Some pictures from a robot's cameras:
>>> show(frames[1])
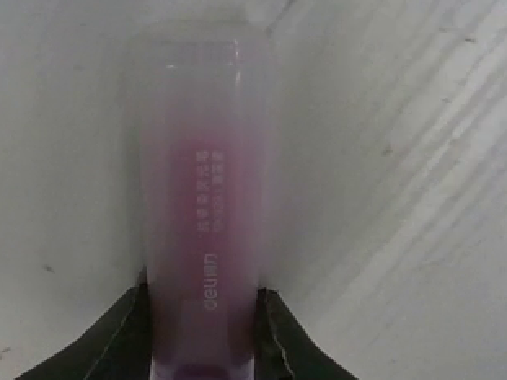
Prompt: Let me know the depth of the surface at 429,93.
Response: 4.9 inches

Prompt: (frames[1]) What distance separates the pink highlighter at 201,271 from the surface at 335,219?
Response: 1.2 inches

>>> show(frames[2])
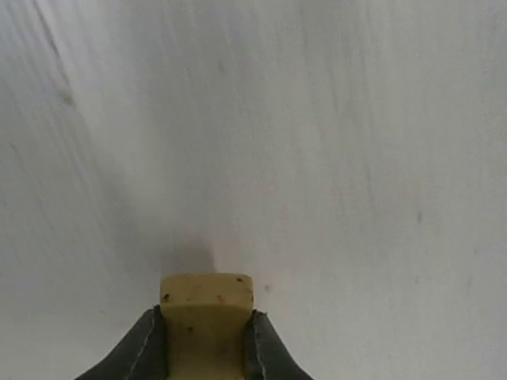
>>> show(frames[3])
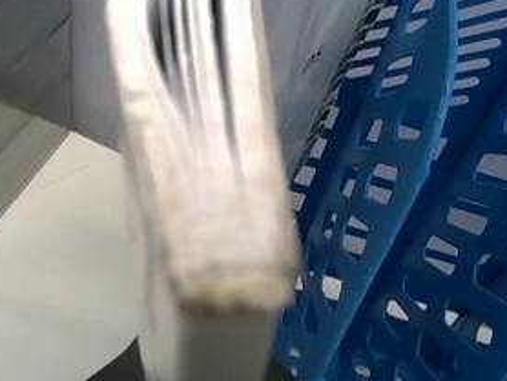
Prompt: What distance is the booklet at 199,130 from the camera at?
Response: 2.2 inches

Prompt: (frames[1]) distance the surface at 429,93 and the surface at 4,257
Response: 3.8 inches

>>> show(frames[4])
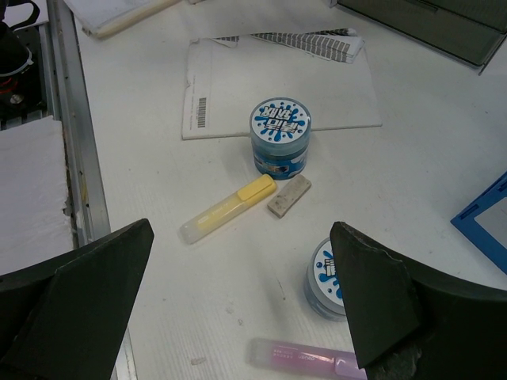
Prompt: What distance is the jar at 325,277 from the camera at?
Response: 9.7 inches

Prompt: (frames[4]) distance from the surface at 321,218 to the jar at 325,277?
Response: 4.2 inches

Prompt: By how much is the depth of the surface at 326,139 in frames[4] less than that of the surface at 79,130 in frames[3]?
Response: 6.4 inches

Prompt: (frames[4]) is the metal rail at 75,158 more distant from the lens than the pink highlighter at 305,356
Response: yep

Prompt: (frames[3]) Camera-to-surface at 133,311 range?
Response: 18.1 inches

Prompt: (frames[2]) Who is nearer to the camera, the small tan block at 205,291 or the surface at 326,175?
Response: the small tan block at 205,291

